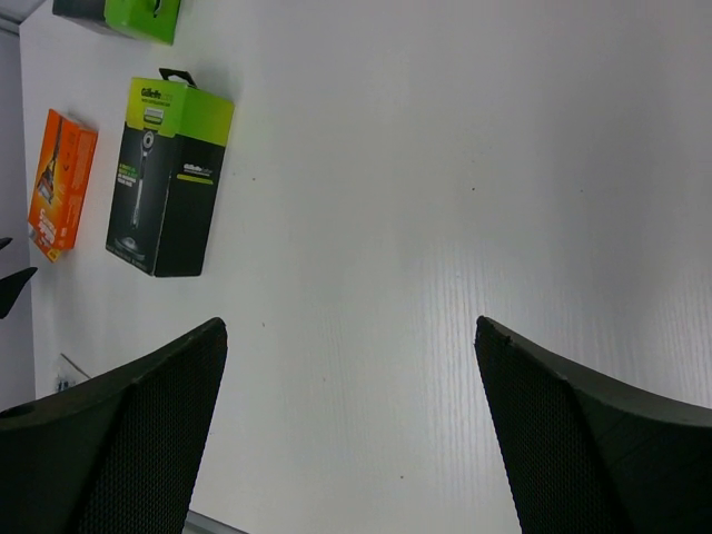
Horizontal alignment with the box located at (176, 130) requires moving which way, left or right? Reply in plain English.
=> Relative to the end effector, the box located at (176, 130) falls on the left.
